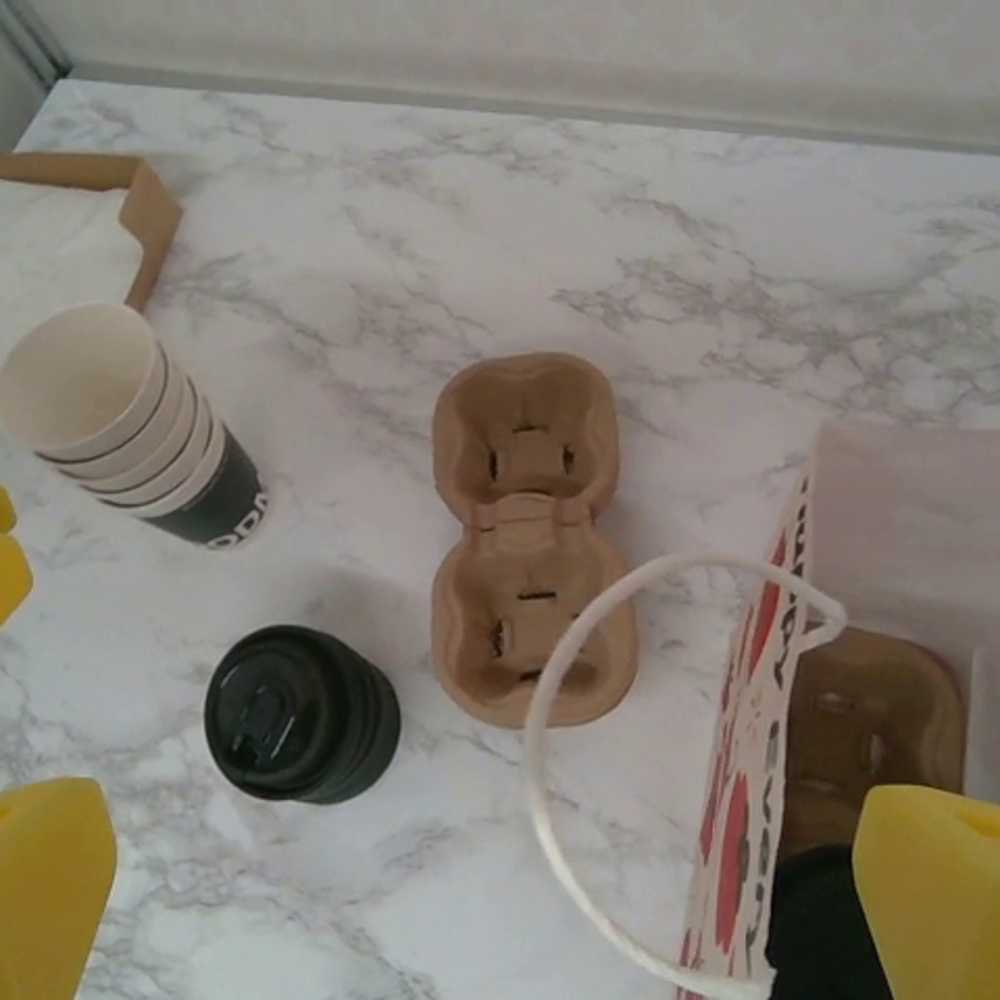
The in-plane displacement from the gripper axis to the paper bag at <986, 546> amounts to 0.17 m right and 0.06 m down.
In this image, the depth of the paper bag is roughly 0.28 m.
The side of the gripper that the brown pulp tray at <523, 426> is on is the right.
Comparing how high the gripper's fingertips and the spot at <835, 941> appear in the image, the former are higher.
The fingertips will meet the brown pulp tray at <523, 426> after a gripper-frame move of 0.02 m right, 0.10 m down and 0.42 m forward.
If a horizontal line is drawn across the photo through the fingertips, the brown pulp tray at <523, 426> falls above it.
